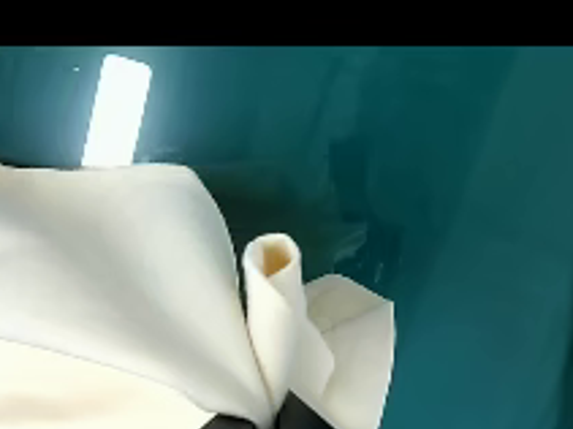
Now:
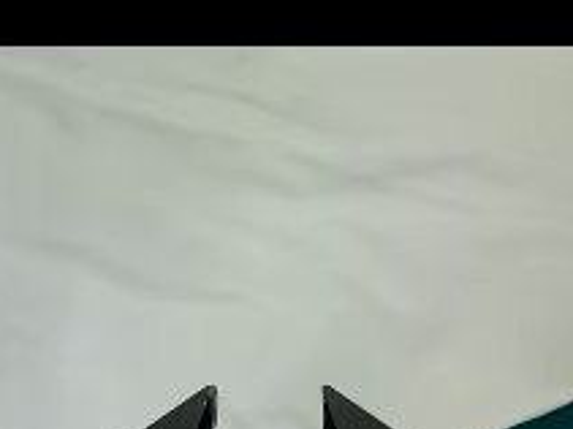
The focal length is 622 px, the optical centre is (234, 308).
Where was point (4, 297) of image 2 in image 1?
out of view
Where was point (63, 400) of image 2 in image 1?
out of view
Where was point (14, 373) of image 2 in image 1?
out of view
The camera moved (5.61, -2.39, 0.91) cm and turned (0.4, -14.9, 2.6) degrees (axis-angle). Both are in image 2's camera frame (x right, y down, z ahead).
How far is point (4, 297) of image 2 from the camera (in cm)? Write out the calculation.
Match in image 1: out of view, so can't triangulate
Estimated depth ≈ 48.3 cm
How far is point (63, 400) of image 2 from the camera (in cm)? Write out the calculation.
Match in image 1: out of view, so can't triangulate
Estimated depth ≈ 48.6 cm
